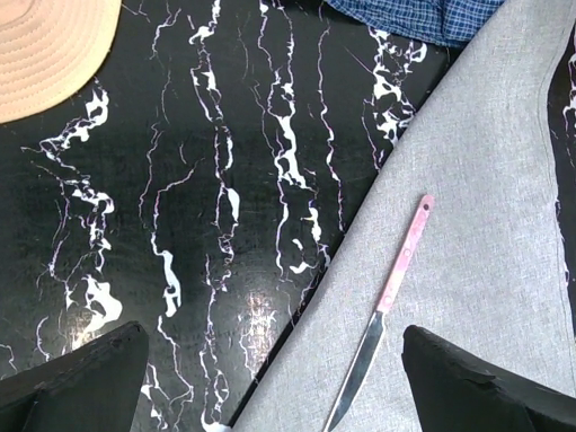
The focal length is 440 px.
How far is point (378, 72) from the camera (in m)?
0.40
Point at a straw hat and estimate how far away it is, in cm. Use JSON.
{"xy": [2, 61], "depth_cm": 29.2}
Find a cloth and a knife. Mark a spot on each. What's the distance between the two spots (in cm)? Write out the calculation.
Cloth: pixel (483, 284), depth ≈ 42.5 cm
Knife: pixel (370, 341), depth ≈ 39.4 cm
Difference across the image ≈ 12.6 cm
Depth difference = 42.5 - 39.4 = 3.1 cm
Total distance = sqrt(difference across the image^2 + depth difference^2) = sqrt(12.6^2 + 3.1^2) = 13.0 cm
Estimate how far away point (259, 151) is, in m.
0.37
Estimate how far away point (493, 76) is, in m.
0.41
